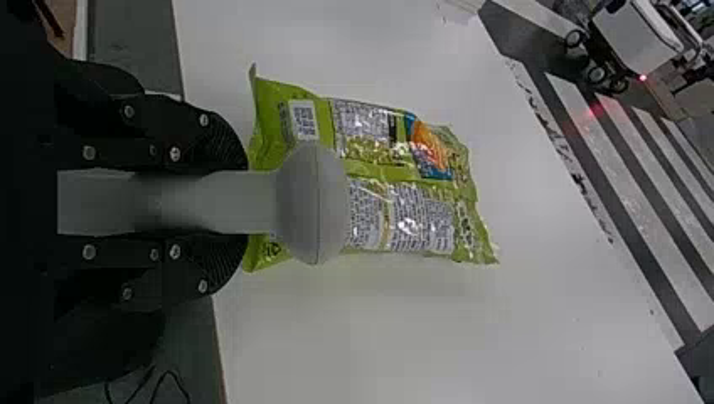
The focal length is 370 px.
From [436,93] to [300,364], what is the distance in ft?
1.35

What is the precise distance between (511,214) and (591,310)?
0.16 meters

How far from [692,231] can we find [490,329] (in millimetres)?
4042

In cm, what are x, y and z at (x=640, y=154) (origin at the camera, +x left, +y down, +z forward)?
(-272.8, -45.6, 355.8)

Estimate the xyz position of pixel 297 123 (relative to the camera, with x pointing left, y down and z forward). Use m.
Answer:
(0.050, -0.059, 0.280)

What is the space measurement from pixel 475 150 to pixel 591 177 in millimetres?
2623

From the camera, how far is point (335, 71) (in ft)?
1.40

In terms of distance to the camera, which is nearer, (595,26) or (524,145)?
(524,145)

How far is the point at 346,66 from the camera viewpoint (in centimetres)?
44.2

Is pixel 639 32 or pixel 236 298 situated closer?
pixel 236 298

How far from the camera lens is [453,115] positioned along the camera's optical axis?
52.0cm

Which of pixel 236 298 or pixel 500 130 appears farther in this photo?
pixel 500 130

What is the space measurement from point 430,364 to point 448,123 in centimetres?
32.0

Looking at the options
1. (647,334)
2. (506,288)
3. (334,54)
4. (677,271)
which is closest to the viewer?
(506,288)

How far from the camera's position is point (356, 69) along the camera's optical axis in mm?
448

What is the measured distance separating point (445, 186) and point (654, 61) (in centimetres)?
452.4

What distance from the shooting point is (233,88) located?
33.4cm

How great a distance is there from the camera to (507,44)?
307.6 centimetres

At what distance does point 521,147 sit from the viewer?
1.907 ft

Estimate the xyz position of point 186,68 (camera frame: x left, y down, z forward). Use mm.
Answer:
(154, -116, 317)

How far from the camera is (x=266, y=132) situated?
0.914ft

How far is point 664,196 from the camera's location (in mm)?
3318

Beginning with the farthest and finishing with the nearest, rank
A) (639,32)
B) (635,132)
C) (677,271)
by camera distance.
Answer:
(635,132) → (639,32) → (677,271)
